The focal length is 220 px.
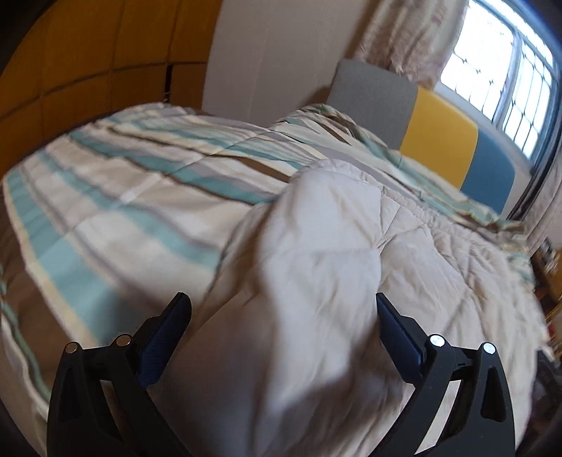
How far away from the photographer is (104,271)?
14.1cm

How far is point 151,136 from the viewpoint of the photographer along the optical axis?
0.34 m

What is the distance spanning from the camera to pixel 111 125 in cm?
35.8

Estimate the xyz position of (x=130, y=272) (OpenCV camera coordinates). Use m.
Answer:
(-0.127, 0.031, 0.149)

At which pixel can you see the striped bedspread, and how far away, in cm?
(104,210), 18.6 cm

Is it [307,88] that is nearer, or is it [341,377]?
[341,377]

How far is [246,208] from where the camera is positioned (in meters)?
0.24

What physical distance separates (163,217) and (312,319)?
0.18 metres

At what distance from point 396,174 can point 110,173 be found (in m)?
0.62

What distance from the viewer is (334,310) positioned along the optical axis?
10.1cm

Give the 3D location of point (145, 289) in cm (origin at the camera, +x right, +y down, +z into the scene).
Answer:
(-10.7, 4.2, 14.4)

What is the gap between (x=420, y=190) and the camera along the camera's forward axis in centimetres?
49.8

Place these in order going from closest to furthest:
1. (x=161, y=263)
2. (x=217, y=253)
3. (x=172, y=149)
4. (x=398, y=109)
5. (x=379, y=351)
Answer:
(x=379, y=351) → (x=161, y=263) → (x=217, y=253) → (x=172, y=149) → (x=398, y=109)

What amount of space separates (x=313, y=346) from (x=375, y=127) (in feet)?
3.10

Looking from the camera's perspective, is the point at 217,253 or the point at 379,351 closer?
the point at 379,351

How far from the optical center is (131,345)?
5.9 cm

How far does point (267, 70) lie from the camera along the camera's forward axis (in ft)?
3.49

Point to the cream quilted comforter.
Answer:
[316,253]

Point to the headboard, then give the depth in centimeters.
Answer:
(439, 140), 70.8 centimeters

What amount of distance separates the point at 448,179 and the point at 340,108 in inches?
23.31
